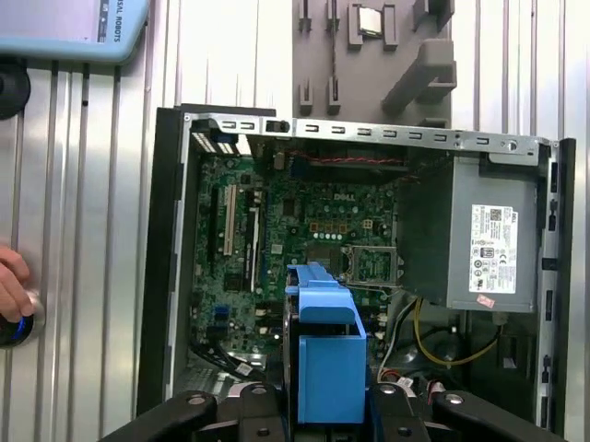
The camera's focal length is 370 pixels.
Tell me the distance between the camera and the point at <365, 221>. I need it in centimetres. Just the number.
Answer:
45.0
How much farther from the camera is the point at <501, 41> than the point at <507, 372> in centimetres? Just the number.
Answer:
13.3
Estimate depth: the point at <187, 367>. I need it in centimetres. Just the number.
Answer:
44.3
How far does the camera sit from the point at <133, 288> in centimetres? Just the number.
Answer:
46.7
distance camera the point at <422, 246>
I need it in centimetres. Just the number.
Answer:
38.2
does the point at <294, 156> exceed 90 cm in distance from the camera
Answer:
No.
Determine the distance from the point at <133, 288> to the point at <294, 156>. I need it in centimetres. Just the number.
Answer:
26.5
